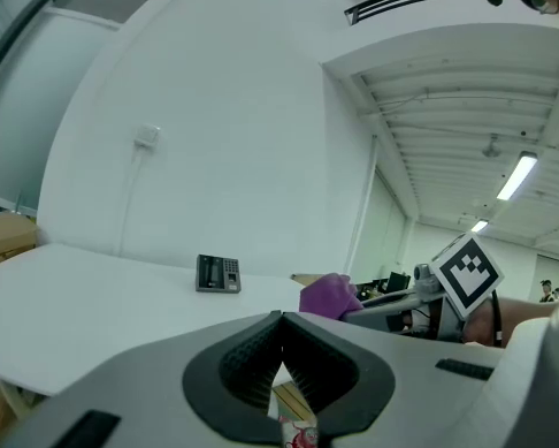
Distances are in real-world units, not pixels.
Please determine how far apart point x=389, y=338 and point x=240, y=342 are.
2.7 in
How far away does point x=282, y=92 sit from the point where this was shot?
38.6 in
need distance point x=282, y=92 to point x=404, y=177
115.5 in
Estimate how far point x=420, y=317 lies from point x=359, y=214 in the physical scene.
77.1 in
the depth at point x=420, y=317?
5.7 in
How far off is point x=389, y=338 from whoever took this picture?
2.5 in
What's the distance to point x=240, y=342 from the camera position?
2.5 in
